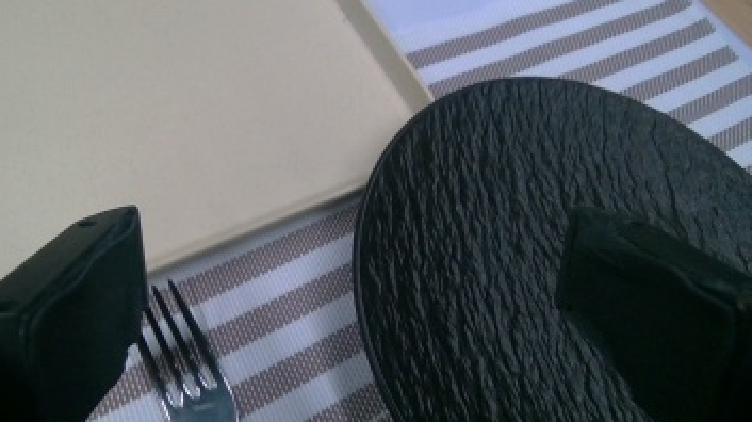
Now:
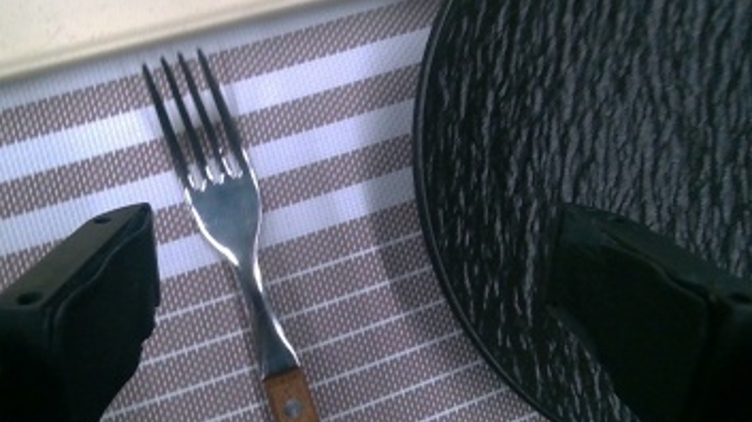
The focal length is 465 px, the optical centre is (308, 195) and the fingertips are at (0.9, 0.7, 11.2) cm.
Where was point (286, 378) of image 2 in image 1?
out of view
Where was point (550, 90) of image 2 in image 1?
[463, 262]
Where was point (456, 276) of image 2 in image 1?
out of view
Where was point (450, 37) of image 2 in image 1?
[370, 236]
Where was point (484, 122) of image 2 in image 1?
[417, 298]
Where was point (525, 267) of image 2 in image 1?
out of view
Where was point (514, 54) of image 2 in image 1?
[425, 240]
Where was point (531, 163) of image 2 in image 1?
[467, 325]
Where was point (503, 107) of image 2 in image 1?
[429, 283]
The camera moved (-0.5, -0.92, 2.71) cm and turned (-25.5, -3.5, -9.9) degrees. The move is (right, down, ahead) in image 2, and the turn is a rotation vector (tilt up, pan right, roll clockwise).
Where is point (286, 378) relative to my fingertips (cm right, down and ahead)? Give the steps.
In image 1: out of view, so can't triangulate
Depth ≈ 15.5 cm
Right of the camera = (x - centre x) · depth / focal length = (286 - 308) · 15.5 / 465 = -0.7 cm
Down from the camera = (y - centre y) · depth / focal length = (378 - 195) · 15.5 / 465 = 6.1 cm
From the fingertips = (right, down, depth) - fingertips = (-0.7, 6.1, 15.5) - (0.9, 0.7, 11.2) = (-1.6, 5.4, 4.3) cm
Would the fingertips close on that exact spot? no
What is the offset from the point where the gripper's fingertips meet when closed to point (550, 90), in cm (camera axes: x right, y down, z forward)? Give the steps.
In image 1: (463, 262)
Lens distortion: small
Without the rotation = (463, 262) rotated by (25.5, 3.5, 9.9) degrees = (504, 81)
Parallax in x = 504 - 550 = -46 px
Pixels from centre = 504 - 308 = 196 px
Depth = (focal length · move right - pixels from centre · move ahead) / parallax = (465 · (-0.5) - 196 · 2.71) / (-46) = (-232.5 - 531.16) / (-46) = -763.66 / (-46) = 16.6 cm
Right of the camera = (x - centre x) · depth / focal length = (550 - 308) · 16.6 / 465 = 8.6 cm
Down from the camera = (y - centre y) · depth / focal length = (90 - 195) · 16.6 / 465 = -3.7 cm
From the fingertips = (right, down, depth) - fingertips = (8.6, -3.7, 16.6) - (0.9, 0.7, 11.2) = (7.7, -4.4, 5.4) cm
Would the fingertips close on that exact spot? no
